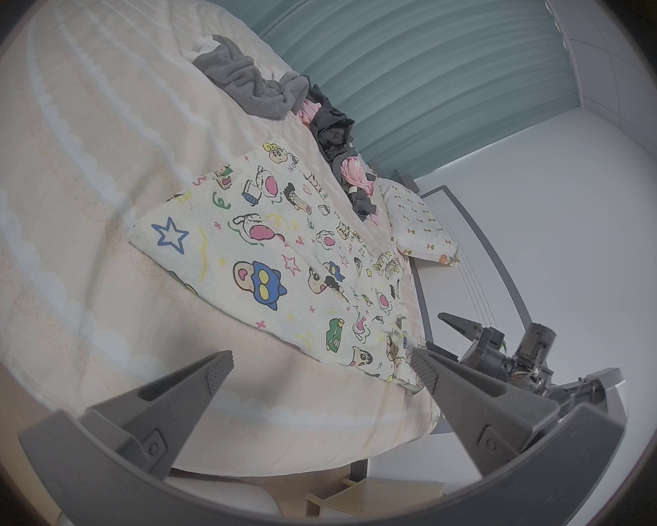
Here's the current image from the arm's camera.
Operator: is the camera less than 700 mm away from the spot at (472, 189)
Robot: No.
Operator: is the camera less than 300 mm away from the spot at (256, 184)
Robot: Yes.
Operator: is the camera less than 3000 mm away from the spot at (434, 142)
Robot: Yes.
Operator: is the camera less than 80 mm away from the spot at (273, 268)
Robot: No.
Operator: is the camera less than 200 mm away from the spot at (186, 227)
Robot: Yes.
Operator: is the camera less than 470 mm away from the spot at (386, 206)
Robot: No.
